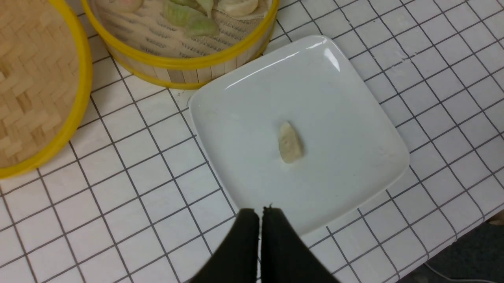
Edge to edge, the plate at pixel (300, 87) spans 237 millimetres.
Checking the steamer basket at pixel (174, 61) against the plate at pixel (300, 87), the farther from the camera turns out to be the plate.
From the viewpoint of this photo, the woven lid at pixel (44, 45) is 444 millimetres away.
